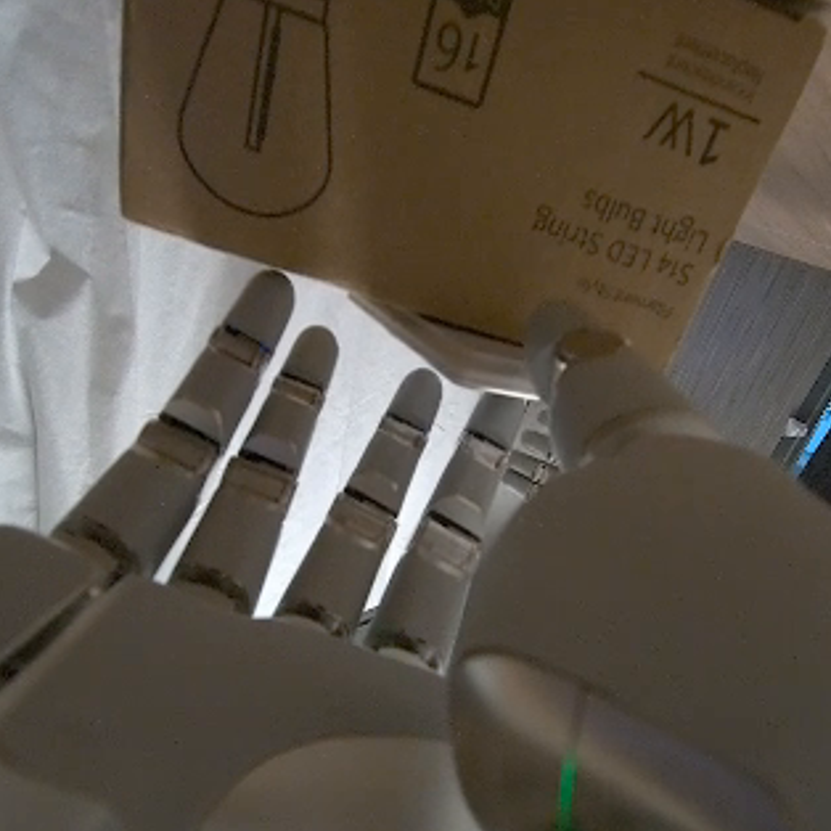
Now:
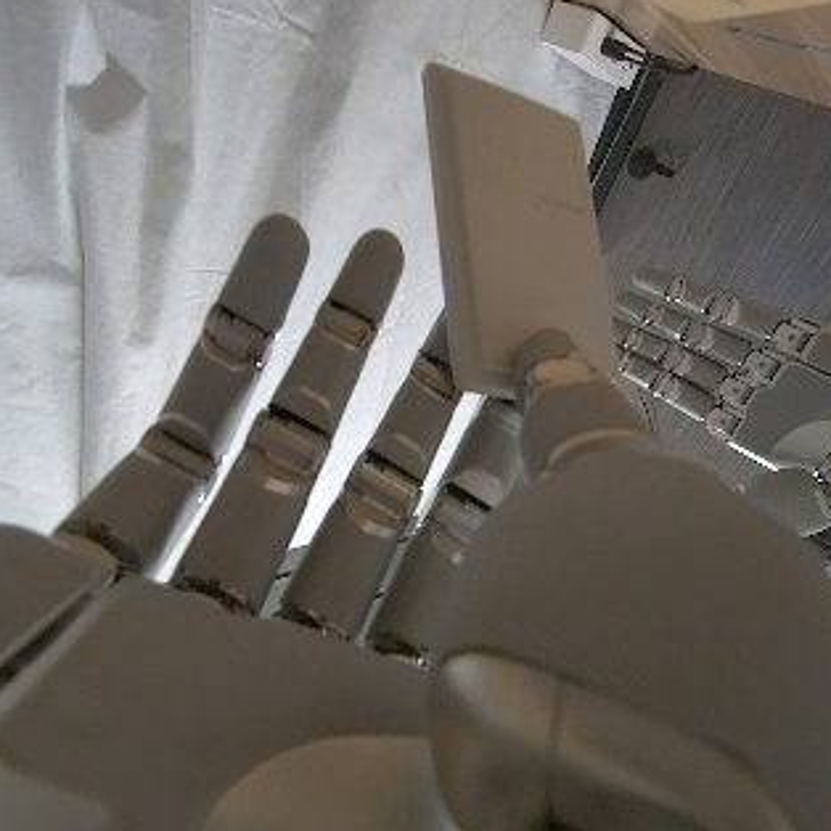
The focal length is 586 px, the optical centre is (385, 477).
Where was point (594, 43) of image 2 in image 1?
hidden
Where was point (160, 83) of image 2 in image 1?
[101, 267]
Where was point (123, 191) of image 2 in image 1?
[70, 362]
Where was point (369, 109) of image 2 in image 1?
hidden
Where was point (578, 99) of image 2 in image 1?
hidden
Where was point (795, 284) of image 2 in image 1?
[722, 348]
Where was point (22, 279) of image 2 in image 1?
out of view
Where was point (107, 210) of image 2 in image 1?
[55, 380]
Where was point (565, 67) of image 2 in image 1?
hidden
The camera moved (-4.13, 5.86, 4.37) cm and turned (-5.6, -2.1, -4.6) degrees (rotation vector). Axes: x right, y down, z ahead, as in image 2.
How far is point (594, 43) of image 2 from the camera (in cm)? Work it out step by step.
Same point in image 1: hidden, so can't triangulate
Depth ≈ 75.3 cm
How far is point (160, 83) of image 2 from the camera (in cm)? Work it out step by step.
Same point in image 1: (101, 267)
Lens distortion: small, but non-square pixels can throw off triangulation
Depth ≈ 54.7 cm
